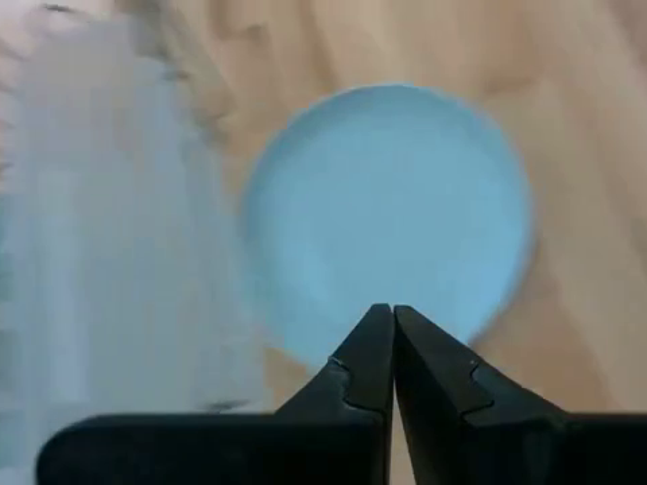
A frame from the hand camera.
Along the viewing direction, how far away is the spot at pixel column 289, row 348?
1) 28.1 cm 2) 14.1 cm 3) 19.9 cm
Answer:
1
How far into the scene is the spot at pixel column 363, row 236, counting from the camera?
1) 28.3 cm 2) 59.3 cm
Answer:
1
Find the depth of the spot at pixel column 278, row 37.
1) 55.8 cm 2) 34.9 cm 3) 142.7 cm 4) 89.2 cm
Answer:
2
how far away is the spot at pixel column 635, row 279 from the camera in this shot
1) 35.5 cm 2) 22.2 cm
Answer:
2
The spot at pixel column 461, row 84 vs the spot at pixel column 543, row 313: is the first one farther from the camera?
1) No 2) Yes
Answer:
2
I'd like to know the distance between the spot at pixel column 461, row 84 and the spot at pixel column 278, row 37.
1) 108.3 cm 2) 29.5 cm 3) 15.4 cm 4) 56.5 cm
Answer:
3
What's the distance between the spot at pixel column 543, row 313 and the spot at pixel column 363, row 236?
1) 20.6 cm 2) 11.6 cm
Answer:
2
